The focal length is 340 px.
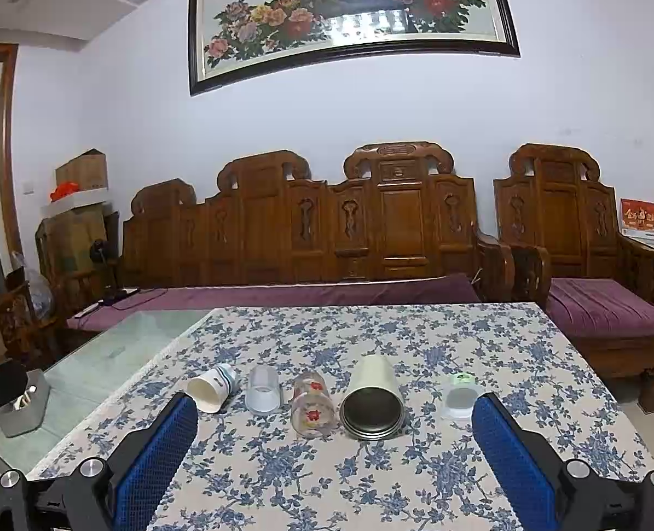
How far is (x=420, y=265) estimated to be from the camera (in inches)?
60.34

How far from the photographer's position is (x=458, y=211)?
1.49 m

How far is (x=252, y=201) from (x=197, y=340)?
1060 millimetres

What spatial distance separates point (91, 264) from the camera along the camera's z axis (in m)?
1.77

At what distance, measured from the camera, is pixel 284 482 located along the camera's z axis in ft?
1.21

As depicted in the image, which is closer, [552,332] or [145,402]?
[145,402]

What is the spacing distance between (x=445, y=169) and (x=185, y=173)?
144.8 cm

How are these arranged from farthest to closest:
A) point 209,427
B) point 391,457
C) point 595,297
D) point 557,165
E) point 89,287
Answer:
1. point 89,287
2. point 557,165
3. point 595,297
4. point 209,427
5. point 391,457

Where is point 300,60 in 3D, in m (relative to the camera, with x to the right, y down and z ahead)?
(-0.145, -1.099, 1.561)

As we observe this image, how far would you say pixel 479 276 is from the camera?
1304mm

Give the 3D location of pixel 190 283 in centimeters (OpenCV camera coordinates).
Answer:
(-79.0, 9.1, 184.6)

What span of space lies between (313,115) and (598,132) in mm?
1533

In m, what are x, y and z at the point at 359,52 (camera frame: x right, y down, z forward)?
(0.157, -1.110, 1.486)

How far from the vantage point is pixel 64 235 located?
165.3cm

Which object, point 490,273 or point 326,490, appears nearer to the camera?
point 326,490

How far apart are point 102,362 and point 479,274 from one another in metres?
1.39

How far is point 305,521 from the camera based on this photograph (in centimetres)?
30.4

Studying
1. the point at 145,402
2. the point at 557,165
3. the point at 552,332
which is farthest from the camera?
the point at 557,165

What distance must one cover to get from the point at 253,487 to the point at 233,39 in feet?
6.85

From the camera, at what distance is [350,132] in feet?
5.25

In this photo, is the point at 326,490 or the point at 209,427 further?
the point at 209,427

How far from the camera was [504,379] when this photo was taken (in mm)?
529

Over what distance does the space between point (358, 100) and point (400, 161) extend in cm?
38.2
